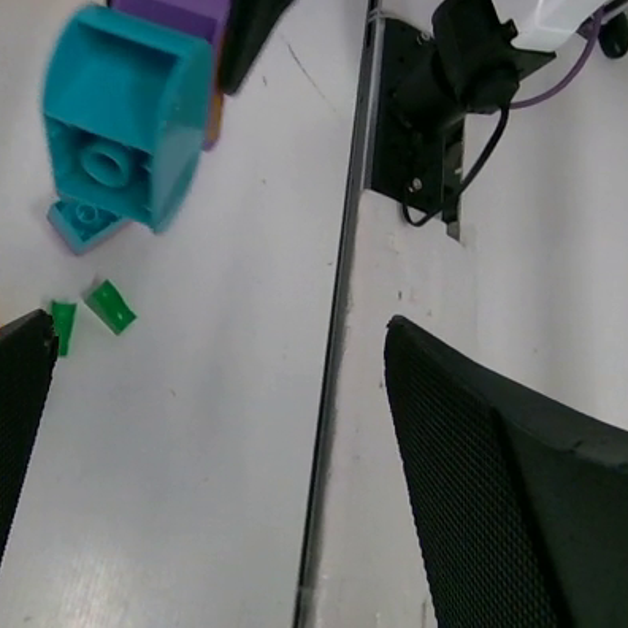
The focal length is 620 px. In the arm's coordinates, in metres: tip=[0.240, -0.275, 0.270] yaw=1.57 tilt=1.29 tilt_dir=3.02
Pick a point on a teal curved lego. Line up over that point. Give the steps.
Teal curved lego: at (127, 80)
Spot straight below the gripper: (59, 426)
Error right in the image ≈ -0.029 m (measured in the arm's xy plane; from this camera angle, the point appears right of the landing spot)
Error up in the image ≈ 0.056 m
Image right, in the arm's axes = (cos(yaw), sin(yaw)) = (cos(1.57), sin(1.57)) = (0.001, 1.000)
Image up, in the arm's axes = (-sin(yaw), cos(yaw)) = (-1.000, 0.001)
Move = error right × image right + error up × image up = -0.029 × (0.001, 1.000) + 0.056 × (-1.000, 0.001) = (-0.056, -0.029) m
Target = tip + move = (0.240, -0.275) + (-0.056, -0.029) = (0.184, -0.304) m
Length of the move = √((-0.056)² + (-0.029)²) = 0.063 m
Lined up to begin with (within 0.02 m)? 0.063 ≥ 0.02, so no
